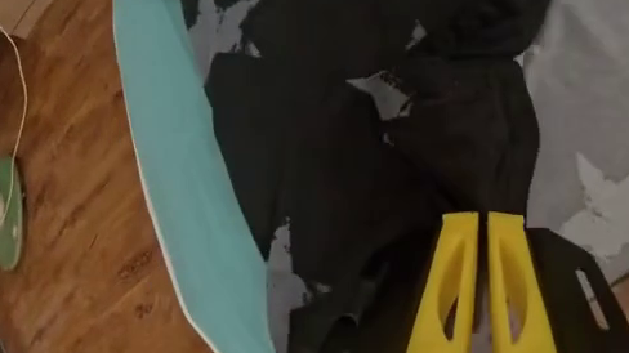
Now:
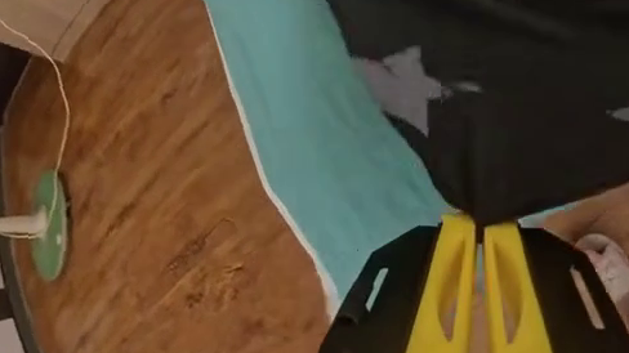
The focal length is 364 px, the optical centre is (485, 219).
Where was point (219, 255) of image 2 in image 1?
[168, 271]
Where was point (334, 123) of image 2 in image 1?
[244, 266]
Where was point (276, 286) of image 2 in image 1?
hidden
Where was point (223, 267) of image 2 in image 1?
[171, 282]
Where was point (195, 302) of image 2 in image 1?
[145, 312]
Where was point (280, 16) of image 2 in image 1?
[187, 125]
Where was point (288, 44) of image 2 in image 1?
[195, 164]
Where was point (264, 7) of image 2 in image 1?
[172, 109]
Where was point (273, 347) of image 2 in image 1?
out of view
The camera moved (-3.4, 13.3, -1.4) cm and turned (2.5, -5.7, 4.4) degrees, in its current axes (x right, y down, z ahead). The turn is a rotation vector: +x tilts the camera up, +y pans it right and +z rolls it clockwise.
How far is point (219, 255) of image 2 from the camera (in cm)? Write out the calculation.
Match in image 1: (168, 271)
Lens distortion: too large to triangulate
Depth by eye ≈ 80.6 cm
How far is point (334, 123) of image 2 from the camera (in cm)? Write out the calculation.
Match in image 1: (244, 266)
Lens distortion: too large to triangulate
Depth by eye ≈ 26.2 cm
